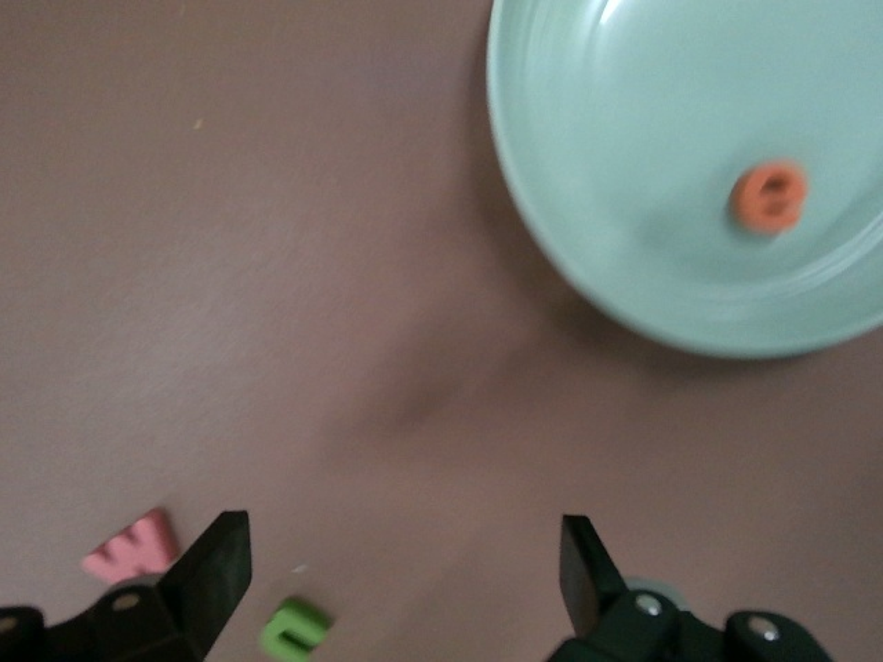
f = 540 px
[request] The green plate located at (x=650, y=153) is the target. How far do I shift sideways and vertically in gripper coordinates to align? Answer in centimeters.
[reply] right by 8.9 centimeters, up by 12.3 centimeters
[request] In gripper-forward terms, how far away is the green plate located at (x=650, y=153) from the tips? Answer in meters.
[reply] about 0.052 meters
